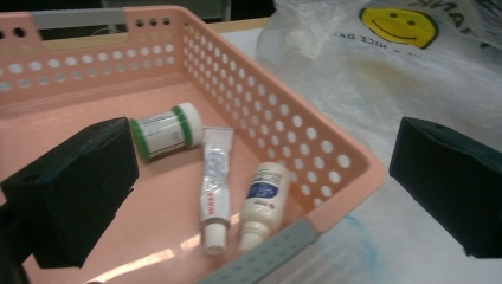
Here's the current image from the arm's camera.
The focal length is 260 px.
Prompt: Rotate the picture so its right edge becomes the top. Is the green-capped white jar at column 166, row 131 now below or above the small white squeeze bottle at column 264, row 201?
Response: Below.

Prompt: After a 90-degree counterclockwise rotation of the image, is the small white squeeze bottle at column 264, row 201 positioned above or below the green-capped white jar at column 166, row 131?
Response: Above.

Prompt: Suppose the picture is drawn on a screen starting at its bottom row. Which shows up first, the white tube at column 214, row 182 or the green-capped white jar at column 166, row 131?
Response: The white tube.

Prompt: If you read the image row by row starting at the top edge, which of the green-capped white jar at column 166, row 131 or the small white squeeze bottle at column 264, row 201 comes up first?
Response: The green-capped white jar.

